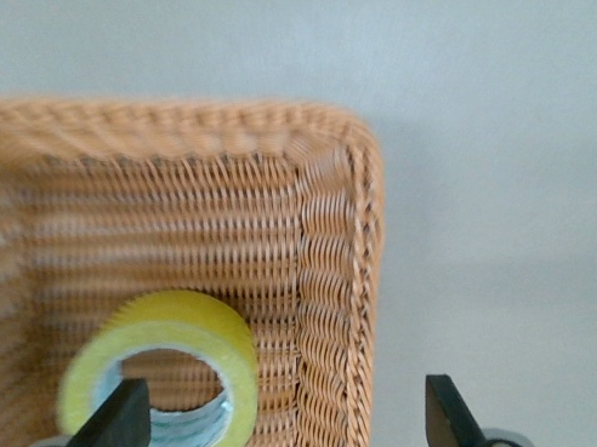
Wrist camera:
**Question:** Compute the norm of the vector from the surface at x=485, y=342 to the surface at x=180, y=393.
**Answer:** ~219 millimeters

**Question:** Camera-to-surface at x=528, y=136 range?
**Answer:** ~306 millimeters

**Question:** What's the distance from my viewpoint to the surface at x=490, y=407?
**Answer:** ~350 millimeters

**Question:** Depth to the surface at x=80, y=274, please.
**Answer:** ~298 millimeters

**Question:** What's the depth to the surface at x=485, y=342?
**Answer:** ~337 millimeters

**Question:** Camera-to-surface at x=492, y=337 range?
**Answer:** ~337 millimeters

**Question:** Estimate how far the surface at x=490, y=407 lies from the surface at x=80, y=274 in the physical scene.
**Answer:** ~305 millimeters

